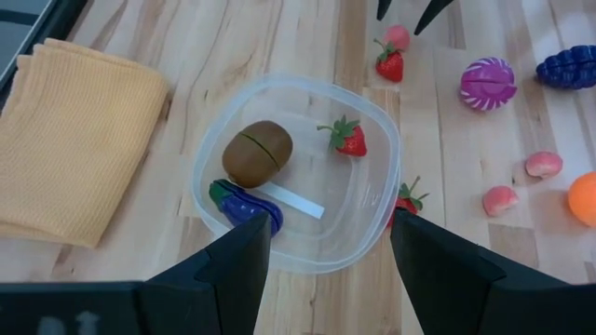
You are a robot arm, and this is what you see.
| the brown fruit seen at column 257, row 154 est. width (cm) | 6.6 |
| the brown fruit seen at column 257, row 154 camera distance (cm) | 25.7 |
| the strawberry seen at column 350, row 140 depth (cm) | 29.1 |
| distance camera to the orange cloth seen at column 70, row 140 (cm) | 27.8 |
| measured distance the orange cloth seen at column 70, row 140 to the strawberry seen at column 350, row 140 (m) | 0.263 |
